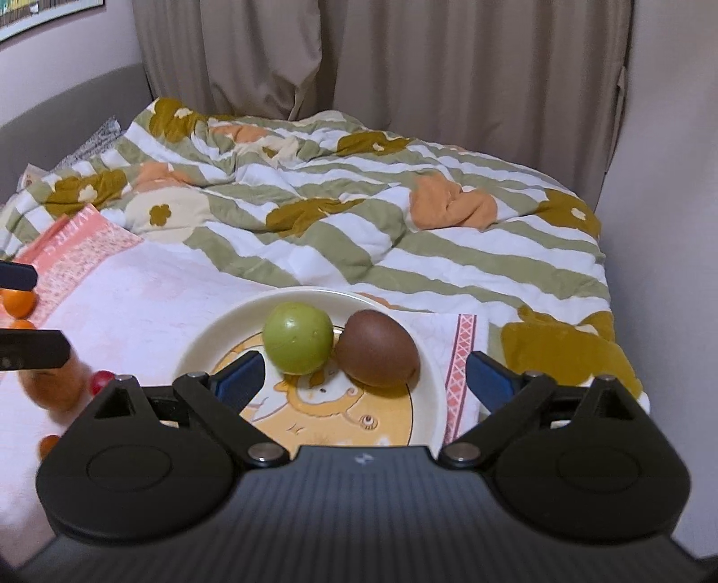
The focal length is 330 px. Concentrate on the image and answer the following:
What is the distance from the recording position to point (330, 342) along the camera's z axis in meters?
0.24

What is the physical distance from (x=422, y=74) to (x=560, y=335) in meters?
1.07

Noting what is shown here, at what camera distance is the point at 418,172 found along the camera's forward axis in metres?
0.87

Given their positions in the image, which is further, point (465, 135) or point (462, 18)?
point (465, 135)

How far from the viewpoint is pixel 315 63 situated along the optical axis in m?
1.03

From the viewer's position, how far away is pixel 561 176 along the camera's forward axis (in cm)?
111.9

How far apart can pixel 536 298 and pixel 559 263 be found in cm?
12.7

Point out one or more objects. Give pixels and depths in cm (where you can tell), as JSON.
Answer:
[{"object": "green round fruit", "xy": [299, 344], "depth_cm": 22.7}, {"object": "brown egg-shaped fruit", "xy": [378, 348], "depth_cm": 22.9}, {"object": "cream plate", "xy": [206, 336], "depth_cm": 24.7}, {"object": "small red fruit", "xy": [101, 380]}, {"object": "rumpled green-striped flowered quilt", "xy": [359, 202]}]

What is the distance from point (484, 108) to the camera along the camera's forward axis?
1.07 meters

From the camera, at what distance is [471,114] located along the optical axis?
43.37 inches

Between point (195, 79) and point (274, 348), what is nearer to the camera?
point (274, 348)

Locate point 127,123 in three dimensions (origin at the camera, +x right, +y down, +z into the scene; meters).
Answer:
(-1.168, -0.757, 1.229)

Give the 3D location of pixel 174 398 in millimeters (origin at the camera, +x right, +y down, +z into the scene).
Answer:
(-54, 35, 80)

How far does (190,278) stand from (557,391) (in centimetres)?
37.0

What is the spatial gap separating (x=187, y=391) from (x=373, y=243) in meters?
0.59

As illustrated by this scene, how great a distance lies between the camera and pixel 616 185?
0.83 meters

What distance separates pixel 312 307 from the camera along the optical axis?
245 mm

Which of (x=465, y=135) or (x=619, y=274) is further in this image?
(x=465, y=135)
